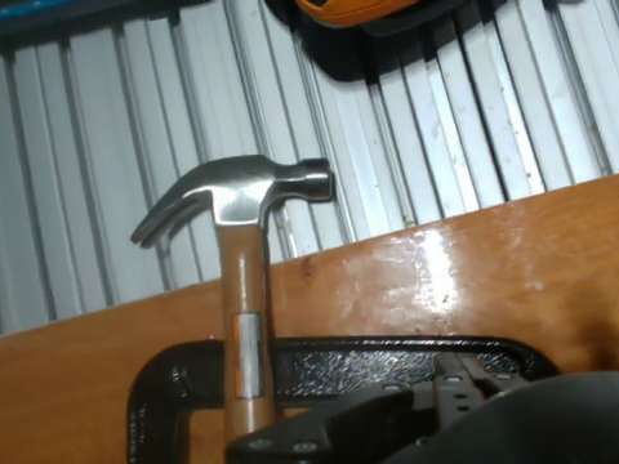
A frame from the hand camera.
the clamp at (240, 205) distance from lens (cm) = 39.8
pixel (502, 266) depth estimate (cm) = 38.9
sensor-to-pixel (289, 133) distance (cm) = 43.2
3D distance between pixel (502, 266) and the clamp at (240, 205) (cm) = 18.3
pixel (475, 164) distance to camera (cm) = 40.5
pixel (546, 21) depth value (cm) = 40.9
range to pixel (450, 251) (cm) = 39.7
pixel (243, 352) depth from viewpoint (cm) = 37.4
